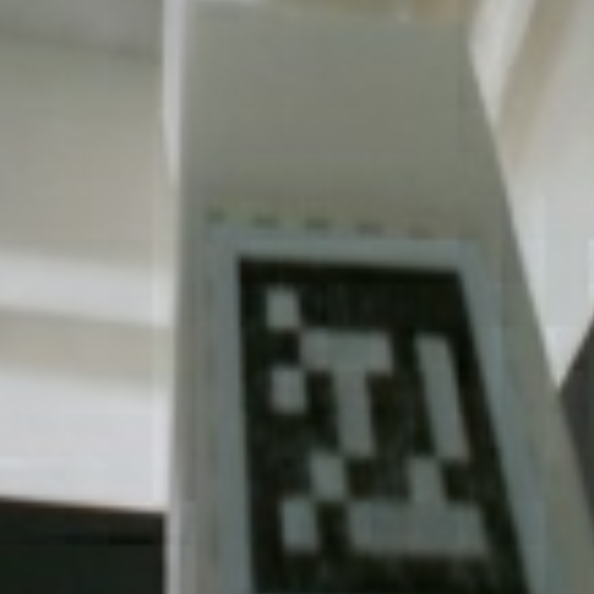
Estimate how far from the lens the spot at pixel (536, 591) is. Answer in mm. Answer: 60
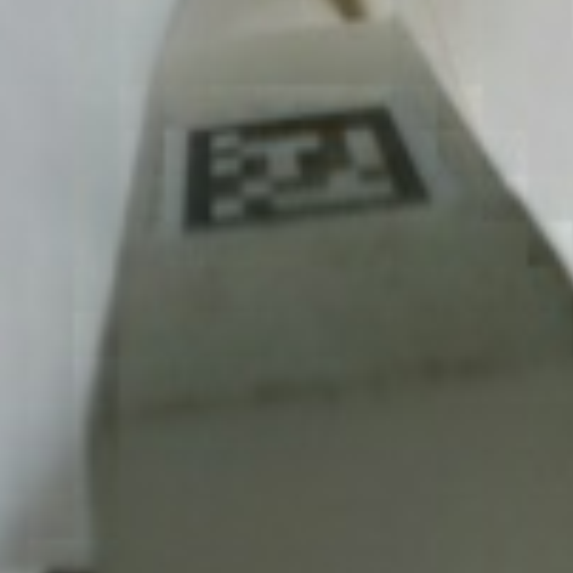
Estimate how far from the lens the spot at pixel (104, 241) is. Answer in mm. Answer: 146
